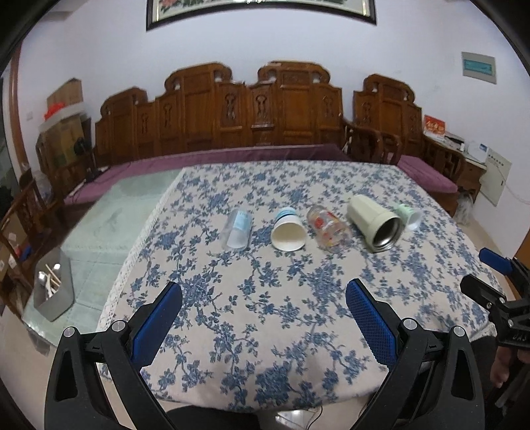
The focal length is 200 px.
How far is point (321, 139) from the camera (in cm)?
136.3
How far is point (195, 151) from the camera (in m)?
1.38
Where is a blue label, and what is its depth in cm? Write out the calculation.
Location: (288, 211)
Edges: (275, 217), (294, 209)
Apparent size = √((294 - 275)² + (217 - 209)²) = 21 px
True size ≈ 4.6 cm
Depth = focal length × true size / apparent size = 200 × 4.6 / 21 = 43.8 cm
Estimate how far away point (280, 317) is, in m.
0.30
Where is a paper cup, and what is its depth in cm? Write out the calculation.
Location: (288, 236)
Edges: (285, 251), (295, 209)
Apparent size = √((295 - 285)² + (251 - 209)²) = 43 px
True size ≈ 9.2 cm
Depth = focal length × true size / apparent size = 200 × 9.2 / 43 = 42.8 cm
